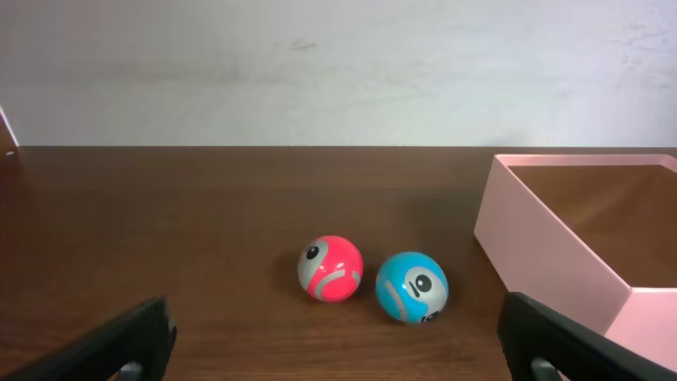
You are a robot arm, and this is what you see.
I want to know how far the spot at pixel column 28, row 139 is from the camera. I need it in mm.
About 601 mm.

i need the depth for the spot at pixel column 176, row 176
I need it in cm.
About 51.5 cm.

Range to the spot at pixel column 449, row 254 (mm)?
About 371 mm.

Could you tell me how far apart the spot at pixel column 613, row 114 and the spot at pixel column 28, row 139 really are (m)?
About 1.047 m.

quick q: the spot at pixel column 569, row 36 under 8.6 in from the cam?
No.

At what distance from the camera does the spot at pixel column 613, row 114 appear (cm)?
About 61.5 cm.

